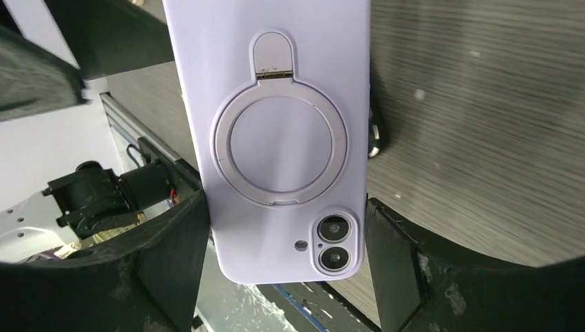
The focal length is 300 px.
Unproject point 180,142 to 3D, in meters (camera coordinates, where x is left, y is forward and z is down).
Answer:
(0.153, 0.411, -0.032)

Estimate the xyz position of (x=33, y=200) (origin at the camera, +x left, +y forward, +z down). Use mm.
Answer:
(317, 366, 42)

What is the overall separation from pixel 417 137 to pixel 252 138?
0.088m

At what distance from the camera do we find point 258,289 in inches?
15.43

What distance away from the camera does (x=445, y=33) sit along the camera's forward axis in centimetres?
12.8

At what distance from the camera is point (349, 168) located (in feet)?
0.409

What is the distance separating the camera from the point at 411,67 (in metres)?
0.144

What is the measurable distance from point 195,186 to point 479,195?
1.165 ft

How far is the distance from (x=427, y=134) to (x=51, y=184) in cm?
44.0

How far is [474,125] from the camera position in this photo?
13.4 cm

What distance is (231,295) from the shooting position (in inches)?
19.29

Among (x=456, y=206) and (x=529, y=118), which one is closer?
(x=529, y=118)

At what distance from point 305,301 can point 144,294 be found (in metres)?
0.267

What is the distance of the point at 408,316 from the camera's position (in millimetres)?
88

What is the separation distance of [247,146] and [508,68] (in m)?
0.108

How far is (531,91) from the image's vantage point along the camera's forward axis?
0.375 feet

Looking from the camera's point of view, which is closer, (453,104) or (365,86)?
(365,86)

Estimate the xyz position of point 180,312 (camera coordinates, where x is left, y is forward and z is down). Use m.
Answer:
(0.039, 0.103, 0.050)

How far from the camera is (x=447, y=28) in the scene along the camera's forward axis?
0.416 ft

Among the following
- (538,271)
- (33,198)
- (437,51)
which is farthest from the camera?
(33,198)

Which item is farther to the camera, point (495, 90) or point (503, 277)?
point (495, 90)

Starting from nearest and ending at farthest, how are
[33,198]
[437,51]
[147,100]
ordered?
[437,51] < [33,198] < [147,100]

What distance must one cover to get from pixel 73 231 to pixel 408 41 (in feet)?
1.386
